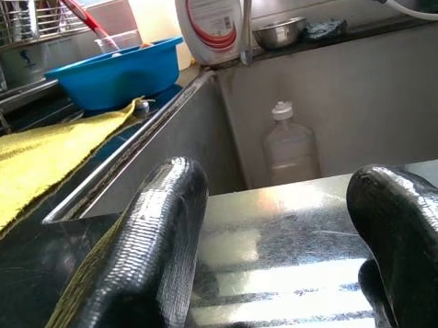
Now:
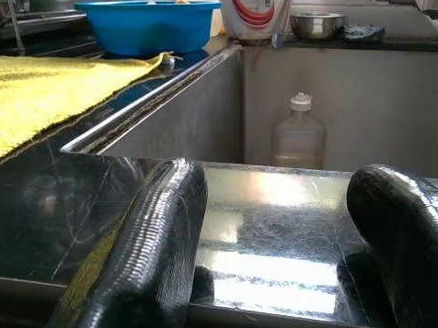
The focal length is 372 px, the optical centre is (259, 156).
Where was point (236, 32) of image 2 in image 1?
[206, 59]
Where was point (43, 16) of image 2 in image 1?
[21, 91]
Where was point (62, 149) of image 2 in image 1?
[44, 221]
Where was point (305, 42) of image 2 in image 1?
[273, 52]
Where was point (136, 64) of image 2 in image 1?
[112, 116]
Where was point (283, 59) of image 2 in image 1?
[257, 73]
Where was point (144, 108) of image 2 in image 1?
[121, 160]
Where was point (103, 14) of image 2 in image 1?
[72, 76]
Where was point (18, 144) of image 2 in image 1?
[3, 226]
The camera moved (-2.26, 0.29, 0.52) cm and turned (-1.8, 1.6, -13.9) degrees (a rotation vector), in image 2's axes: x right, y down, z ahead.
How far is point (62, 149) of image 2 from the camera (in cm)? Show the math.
In image 1: (44, 221)
Lens distortion: small
Corrected for the turn = (44, 221) rotated by (1.8, -1.6, 13.9) degrees = (23, 155)
Shift in x = 23 − 62 = -39 px
Pixels from centre = 23 − 259 = -236 px
Depth = (focal length × move right − pixels from centre × move ahead) ÷ shift = (372 × (-2.26) − (-236) × 0.52) ÷ (-39) = (-840.72 − (-122.72)) ÷ (-39) = -718 ÷ (-39) = 18.4 cm
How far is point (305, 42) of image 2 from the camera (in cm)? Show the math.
In image 1: (273, 52)
Lens distortion: small
Corrected for the turn = (273, 52) rotated by (1.8, -1.6, 13.9) degrees = (289, 45)
Shift in x = 289 − 305 = -16 px
Pixels from centre = 289 − 259 = 30 px
Depth = (focal length × move right − pixels from centre × move ahead) ÷ shift = (372 × (-2.26) − 30 × 0.52) ÷ (-16) = (-840.72 − 15.6) ÷ (-16) = -856.32 ÷ (-16) = 53.5 cm
